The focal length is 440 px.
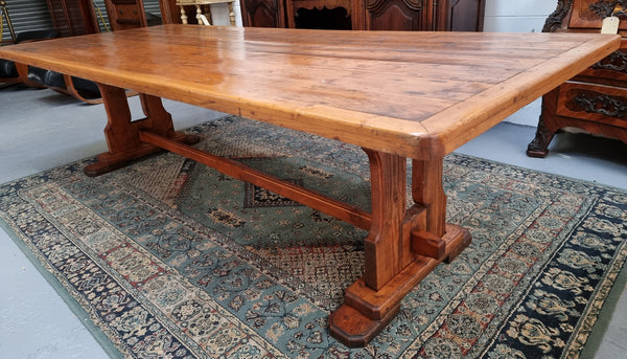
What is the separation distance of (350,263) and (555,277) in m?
0.67

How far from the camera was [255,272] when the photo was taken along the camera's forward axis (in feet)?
5.18

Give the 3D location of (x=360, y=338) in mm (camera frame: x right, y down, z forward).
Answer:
(128, 437, 1220)

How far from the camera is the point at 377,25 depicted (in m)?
3.11

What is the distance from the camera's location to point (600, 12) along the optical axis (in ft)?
6.84

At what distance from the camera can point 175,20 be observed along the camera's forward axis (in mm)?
4945

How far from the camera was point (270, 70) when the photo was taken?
56.4 inches

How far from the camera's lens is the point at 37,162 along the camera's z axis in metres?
2.88

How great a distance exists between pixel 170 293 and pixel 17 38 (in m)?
5.64

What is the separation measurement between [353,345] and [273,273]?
0.44 metres

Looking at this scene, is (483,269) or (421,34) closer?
(483,269)

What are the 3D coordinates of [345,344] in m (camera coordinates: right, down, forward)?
(0.09, 0.46, 1.24)

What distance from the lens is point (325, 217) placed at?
6.32ft

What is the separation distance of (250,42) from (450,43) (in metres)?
0.96

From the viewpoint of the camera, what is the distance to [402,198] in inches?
52.6

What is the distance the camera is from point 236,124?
132 inches

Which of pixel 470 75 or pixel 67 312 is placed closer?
pixel 470 75

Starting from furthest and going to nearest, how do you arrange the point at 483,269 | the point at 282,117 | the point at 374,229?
the point at 483,269 > the point at 374,229 > the point at 282,117

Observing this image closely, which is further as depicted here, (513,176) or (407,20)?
(407,20)

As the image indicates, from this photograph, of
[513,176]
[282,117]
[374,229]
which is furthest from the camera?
[513,176]

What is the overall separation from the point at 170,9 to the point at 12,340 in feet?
14.0

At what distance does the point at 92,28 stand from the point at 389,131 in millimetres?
6365

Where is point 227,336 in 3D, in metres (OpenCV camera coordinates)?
(-0.25, 0.46, 1.29)
